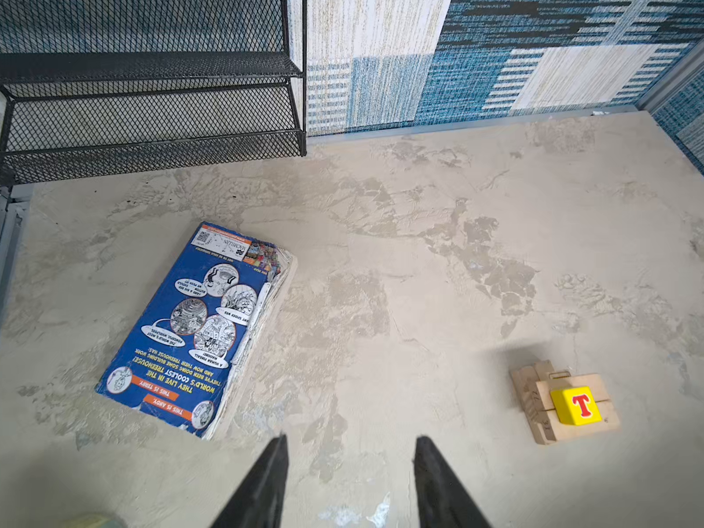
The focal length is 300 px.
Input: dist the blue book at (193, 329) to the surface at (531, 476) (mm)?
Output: ~390 millimetres
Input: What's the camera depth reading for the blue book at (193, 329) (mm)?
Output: ~314 millimetres
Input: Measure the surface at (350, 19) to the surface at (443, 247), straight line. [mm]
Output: ~308 millimetres
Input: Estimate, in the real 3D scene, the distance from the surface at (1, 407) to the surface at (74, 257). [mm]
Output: ~155 millimetres
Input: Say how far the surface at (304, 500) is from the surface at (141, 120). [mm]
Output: ~478 millimetres
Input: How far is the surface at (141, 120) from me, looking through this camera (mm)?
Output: ~400 millimetres
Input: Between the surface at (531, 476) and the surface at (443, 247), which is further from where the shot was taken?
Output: the surface at (443, 247)
